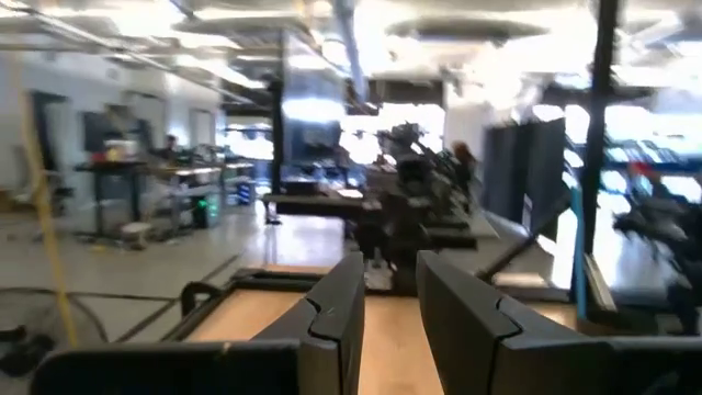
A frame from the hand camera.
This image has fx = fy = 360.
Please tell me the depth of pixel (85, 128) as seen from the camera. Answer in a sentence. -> I'd estimate 14.6ft.
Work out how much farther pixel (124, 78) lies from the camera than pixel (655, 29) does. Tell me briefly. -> By about 3.3ft.
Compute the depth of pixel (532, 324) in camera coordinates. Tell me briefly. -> Somewhere near 0.2ft.
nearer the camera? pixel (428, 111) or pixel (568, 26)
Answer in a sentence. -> Pretty sure it's pixel (568, 26).
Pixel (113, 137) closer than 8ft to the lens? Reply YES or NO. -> NO.
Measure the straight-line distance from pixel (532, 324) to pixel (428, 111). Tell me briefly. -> About 18.4ft apart.
